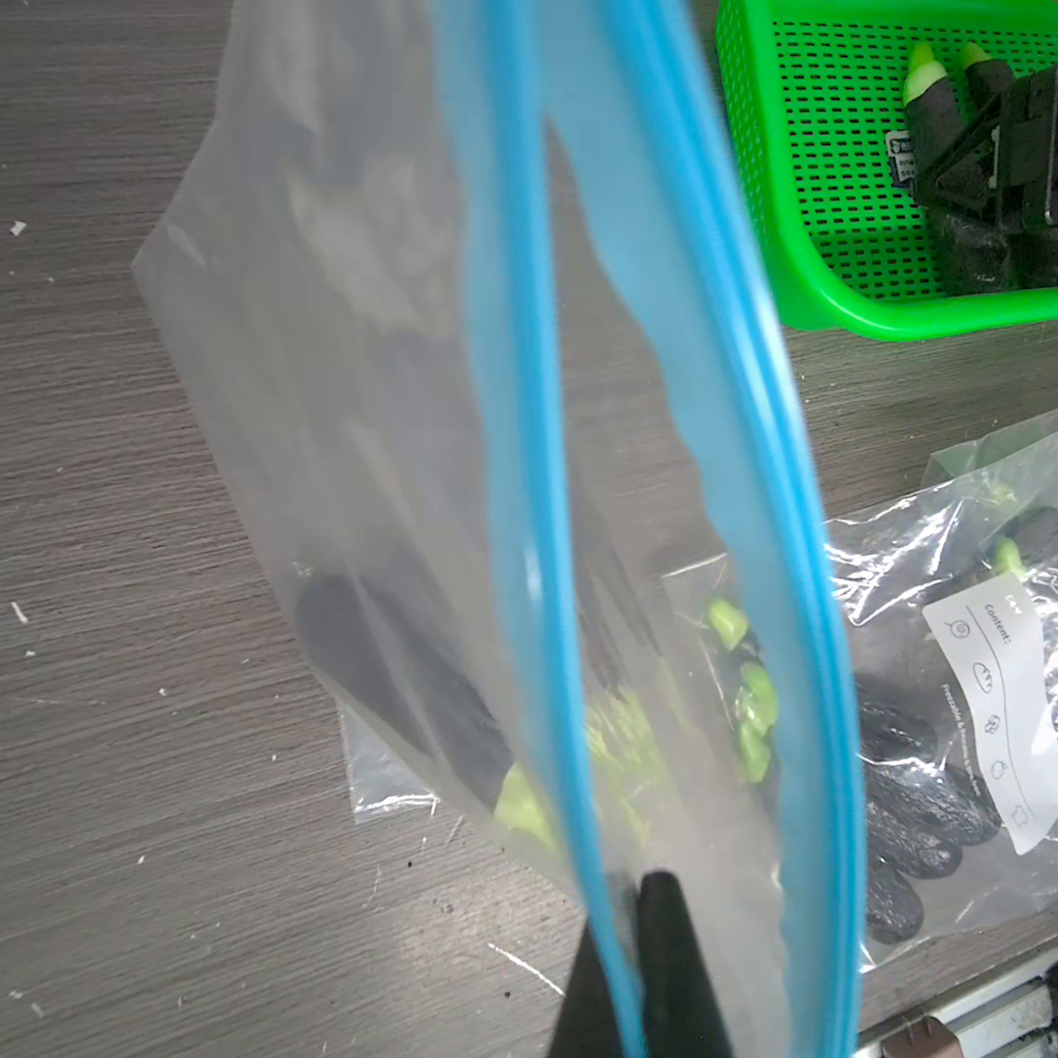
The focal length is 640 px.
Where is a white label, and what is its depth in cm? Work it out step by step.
Pixel: (987, 628)
Edge pixels: (970, 587), (1055, 820)
Apparent span = √((1055 - 970)² + (820 - 587)²) = 248 px
Real span ≈ 13.2 cm
Distance = focal length × real span / apparent span = 640 × 13.2 / 248 = 34.1 cm
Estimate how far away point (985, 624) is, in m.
0.330
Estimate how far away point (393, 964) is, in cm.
32.3
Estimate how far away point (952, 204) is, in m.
0.374
